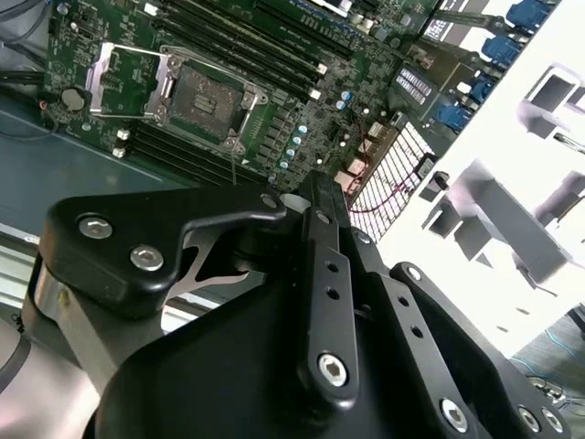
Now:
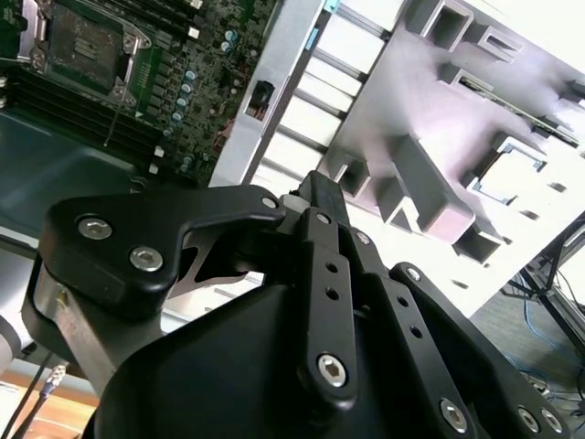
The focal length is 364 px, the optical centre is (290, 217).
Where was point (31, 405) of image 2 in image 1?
hidden
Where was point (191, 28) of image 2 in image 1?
[313, 90]
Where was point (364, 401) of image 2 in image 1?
on the gripper
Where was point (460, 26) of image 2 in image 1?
[565, 93]
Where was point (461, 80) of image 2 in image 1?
[555, 136]
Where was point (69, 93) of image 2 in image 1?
[182, 143]
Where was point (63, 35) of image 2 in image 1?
[186, 92]
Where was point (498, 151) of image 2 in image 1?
[579, 196]
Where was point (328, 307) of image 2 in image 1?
on the gripper
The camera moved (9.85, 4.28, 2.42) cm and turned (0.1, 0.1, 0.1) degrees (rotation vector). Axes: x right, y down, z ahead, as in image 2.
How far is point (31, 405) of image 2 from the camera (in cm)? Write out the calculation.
In image 1: hidden, so can't triangulate
Depth by eye ≈ 49.2 cm
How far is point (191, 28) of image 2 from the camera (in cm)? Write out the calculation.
In image 1: (313, 90)
Lens distortion: small
Without the rotation = (313, 90) rotated by (-0.1, -0.1, -0.1) degrees = (312, 91)
Disparity in x = 312 - 191 = 121 px
Pixels from centre = 312 - 290 = 22 px
Depth = (focal length × move right - pixels from centre × move ahead) / disparity = (364 × 9.85 - 22 × 2.42) / 121 = (3585.4 - 53.24) / 121 = 3532.16 / 121 = 29.2 cm
